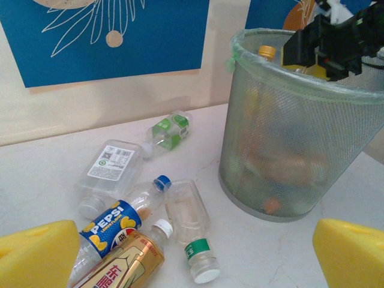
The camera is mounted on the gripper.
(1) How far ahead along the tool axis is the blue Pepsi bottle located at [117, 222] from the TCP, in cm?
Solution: 19.2 cm
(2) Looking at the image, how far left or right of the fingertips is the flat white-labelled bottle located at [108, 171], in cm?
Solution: left by 15.7 cm
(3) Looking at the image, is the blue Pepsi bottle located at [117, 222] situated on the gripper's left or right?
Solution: left
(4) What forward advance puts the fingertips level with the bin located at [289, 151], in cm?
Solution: 22.6 cm
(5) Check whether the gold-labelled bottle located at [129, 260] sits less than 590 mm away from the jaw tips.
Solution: yes
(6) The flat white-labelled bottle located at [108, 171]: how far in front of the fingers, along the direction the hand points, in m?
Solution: 0.297 m
